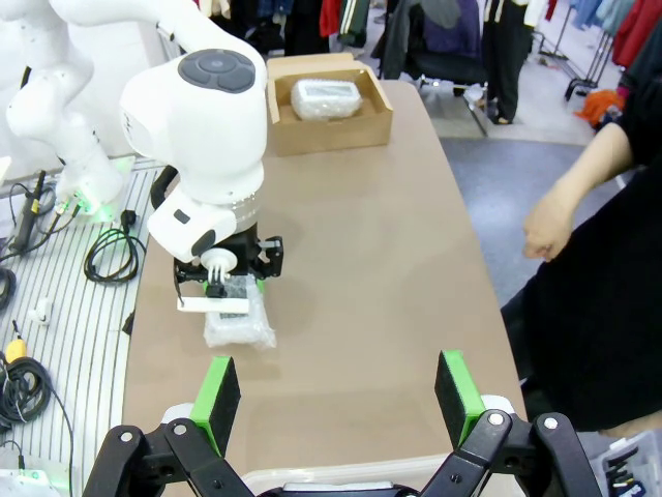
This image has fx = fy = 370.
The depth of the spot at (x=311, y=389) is 505 mm.
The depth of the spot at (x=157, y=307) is 571 mm.
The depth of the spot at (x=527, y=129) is 2320 mm.
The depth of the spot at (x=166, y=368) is 516 mm.
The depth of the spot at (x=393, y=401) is 494 mm.
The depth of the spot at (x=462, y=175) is 2029 mm.
